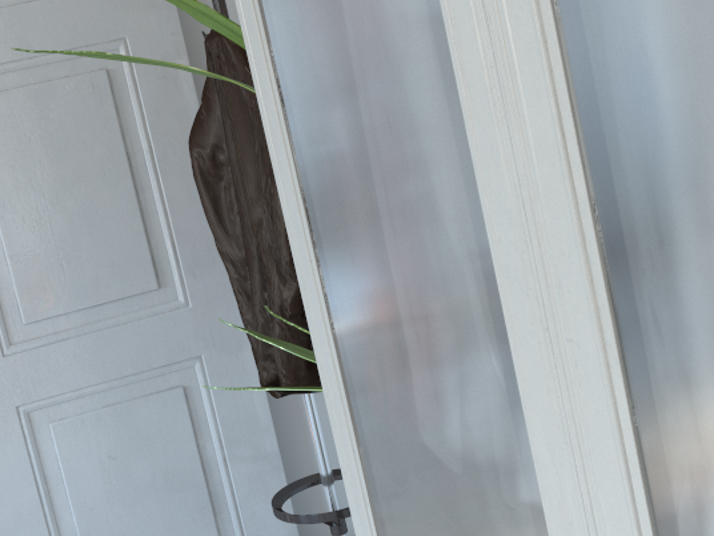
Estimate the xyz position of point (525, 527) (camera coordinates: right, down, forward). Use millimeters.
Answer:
(420, 651, 3032)

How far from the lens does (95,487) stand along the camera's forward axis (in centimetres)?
257

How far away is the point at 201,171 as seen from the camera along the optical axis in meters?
2.29

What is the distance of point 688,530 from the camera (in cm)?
281

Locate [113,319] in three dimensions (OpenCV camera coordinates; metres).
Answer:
(-0.53, 0.11, 2.56)

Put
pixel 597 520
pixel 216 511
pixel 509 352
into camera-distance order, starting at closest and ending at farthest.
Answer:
pixel 597 520, pixel 216 511, pixel 509 352

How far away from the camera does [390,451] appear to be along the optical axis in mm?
3314

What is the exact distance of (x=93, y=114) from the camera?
250 centimetres

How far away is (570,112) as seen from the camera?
549 millimetres

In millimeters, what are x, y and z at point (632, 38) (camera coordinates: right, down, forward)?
(656, -551, 2888)

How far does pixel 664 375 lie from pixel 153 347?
1.18 meters

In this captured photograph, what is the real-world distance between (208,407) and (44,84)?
797mm

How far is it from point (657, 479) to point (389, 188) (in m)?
1.03

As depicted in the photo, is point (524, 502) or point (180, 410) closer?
point (180, 410)

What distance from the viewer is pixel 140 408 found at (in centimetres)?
259

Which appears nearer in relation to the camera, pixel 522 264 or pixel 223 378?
pixel 522 264

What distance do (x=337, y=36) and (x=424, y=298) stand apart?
31.4 inches

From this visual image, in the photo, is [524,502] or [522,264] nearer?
[522,264]

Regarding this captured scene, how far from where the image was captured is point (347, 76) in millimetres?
3420

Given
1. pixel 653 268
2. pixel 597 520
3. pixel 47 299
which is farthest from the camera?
pixel 653 268

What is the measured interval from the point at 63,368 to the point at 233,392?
1.27 feet

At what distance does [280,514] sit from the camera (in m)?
2.42

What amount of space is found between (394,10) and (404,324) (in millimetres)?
866
